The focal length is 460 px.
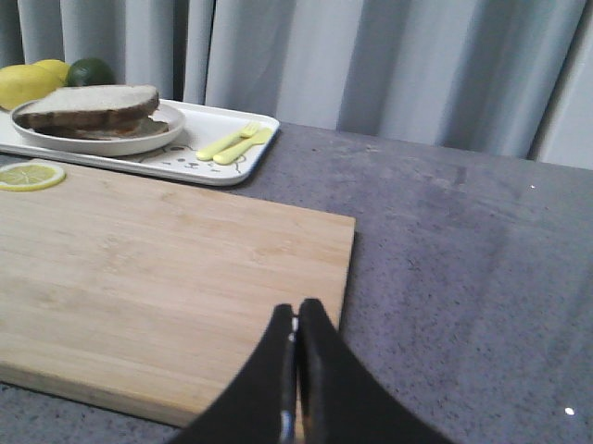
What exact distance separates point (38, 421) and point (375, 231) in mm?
307

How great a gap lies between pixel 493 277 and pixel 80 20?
0.723 m

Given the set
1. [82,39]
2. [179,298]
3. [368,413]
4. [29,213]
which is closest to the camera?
[368,413]

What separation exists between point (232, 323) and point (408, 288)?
15.1 centimetres

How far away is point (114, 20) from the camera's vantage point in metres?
0.770

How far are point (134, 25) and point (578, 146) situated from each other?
2.327 feet

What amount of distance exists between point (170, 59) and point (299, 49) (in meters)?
0.216

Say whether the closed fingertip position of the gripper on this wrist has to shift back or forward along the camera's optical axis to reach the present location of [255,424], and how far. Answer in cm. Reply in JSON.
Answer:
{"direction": "back", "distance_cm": 5.2}

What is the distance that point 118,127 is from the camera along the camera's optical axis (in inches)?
20.63

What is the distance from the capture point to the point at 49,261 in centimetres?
31.4

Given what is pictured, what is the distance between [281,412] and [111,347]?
0.697ft

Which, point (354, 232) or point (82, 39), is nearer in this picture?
point (354, 232)

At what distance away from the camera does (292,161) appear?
0.587m

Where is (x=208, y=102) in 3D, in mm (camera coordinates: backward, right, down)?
(-764, -143, -183)

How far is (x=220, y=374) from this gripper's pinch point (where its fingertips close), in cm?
14.3

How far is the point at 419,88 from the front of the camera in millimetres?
713

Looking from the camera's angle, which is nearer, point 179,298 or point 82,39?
point 179,298

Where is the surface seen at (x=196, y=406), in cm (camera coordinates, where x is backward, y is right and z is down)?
(-22.4, -4.7, 9.5)

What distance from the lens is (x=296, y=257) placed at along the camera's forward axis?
352 mm

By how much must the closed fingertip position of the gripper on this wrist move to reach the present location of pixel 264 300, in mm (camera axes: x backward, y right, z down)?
(-183, -22, 27)

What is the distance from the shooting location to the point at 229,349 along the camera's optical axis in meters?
0.258

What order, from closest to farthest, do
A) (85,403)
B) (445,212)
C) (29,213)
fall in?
(85,403)
(29,213)
(445,212)

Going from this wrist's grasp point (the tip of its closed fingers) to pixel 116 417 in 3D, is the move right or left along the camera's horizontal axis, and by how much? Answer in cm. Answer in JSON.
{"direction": "left", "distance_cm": 9.2}

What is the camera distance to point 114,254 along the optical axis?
0.329 m

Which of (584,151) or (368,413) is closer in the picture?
(368,413)

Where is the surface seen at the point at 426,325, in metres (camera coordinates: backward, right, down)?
(-0.321, 0.093, 0.080)

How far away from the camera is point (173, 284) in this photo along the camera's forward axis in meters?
0.305
